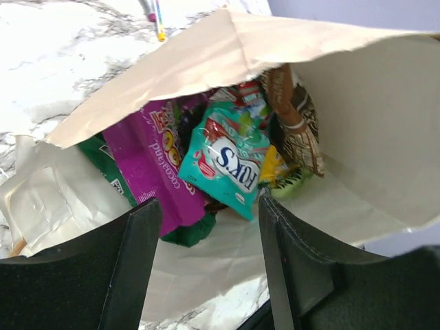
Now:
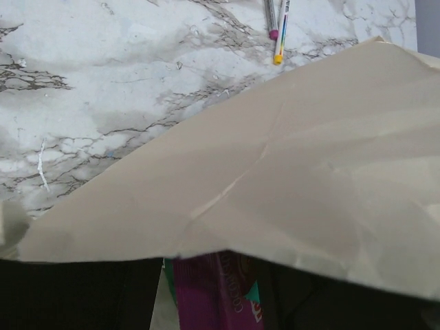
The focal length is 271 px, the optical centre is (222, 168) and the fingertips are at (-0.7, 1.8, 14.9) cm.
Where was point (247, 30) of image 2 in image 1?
[130, 18]
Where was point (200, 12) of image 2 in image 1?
[85, 10]
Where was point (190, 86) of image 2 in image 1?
[97, 71]
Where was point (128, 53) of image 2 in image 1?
[35, 55]
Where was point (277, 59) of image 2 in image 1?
[161, 36]
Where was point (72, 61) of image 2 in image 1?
out of view
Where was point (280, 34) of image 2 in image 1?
[157, 16]
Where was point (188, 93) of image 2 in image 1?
[97, 77]
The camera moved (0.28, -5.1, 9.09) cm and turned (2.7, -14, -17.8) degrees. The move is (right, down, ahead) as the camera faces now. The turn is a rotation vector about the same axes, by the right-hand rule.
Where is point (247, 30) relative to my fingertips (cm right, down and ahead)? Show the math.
In image 1: (130, 18)
Lens distortion: small
Corrected for the turn = (130, 18) rotated by (-2.7, 14, 17.8) degrees = (245, 29)
Disparity in x = 245 − 247 = -2 px, too small to triangulate
Depth by eye ≈ 31.4 cm
Right of the camera ≈ 3.0 cm
Down from the camera ≈ -16.2 cm
From the fingertips = (right, down, depth) − fingertips = (3.0, -16.2, 31.4) − (-0.7, 1.8, 14.9) = (3.7, -18.0, 16.5) cm
Between the fingers? no
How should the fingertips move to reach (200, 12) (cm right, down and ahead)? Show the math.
In image 1: (85, 10)
Lens distortion: small
Corrected for the turn = (85, 10) rotated by (-2.7, 14, 17.8) degrees = (208, 15)
Disparity in x = 208 − 200 = 8 px, too small to triangulate
Depth by eye ≈ 28.7 cm
Right of the camera ≈ -2.4 cm
Down from the camera ≈ -16.7 cm
From the fingertips = (right, down, depth) − fingertips = (-2.4, -16.7, 28.7) − (-0.7, 1.8, 14.9) = (-1.7, -18.5, 13.8) cm
Between the fingers? no
